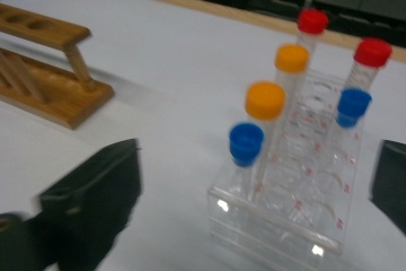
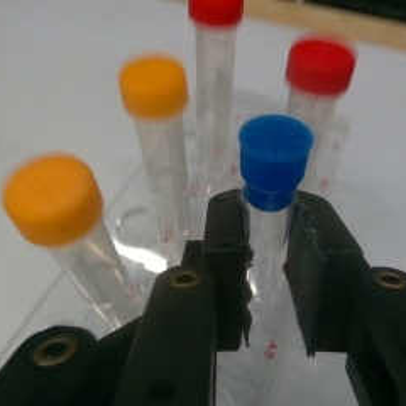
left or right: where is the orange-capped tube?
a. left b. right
a
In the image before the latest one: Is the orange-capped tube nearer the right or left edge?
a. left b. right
b
